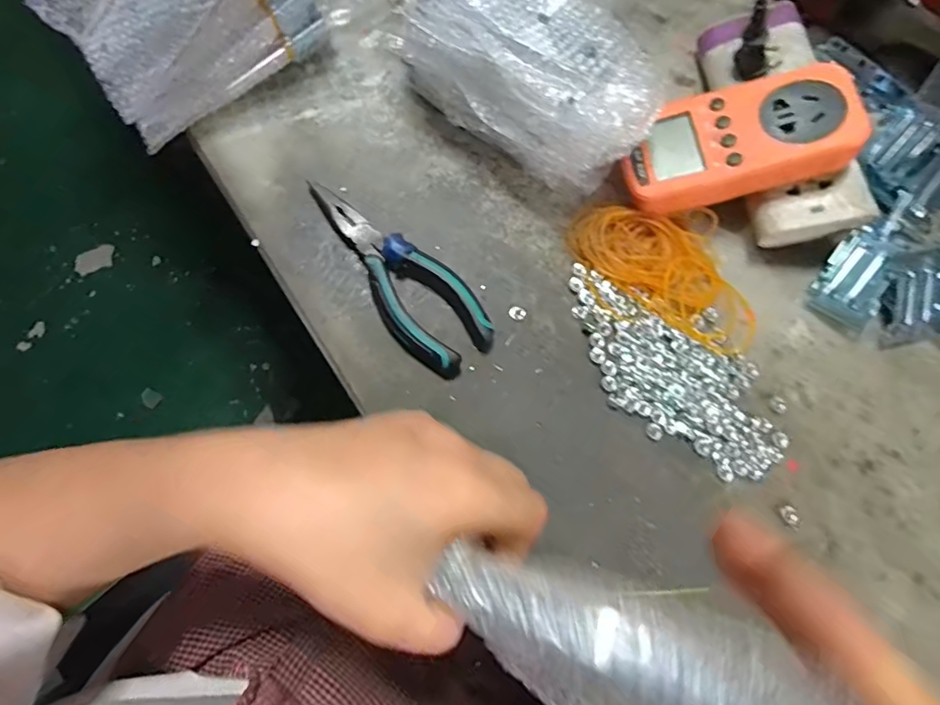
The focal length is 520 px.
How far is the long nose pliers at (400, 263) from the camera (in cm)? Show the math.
Opposite edges: (309, 182), (459, 372)
Actual span across the view ≈ 15.9 cm
Span in the image = √((459 - 309)² + (372 - 182)²) = 242 px
Distance from the camera = focal length × actual span / span in the image = 520 × 15.9 / 242 = 34.2 cm
